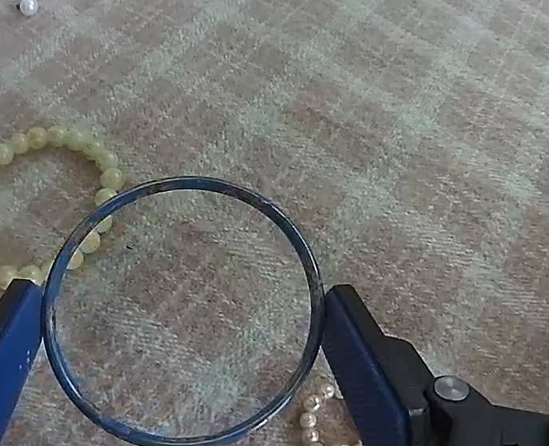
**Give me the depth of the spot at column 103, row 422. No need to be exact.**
Its depth is about 10 centimetres.

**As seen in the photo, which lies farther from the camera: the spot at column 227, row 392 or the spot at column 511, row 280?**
My answer is the spot at column 511, row 280.

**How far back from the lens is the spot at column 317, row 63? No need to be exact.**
Maybe 18 centimetres.

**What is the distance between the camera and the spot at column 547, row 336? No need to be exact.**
Its depth is about 15 centimetres.

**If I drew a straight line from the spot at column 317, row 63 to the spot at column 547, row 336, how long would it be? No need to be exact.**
Straight line: 13 centimetres.

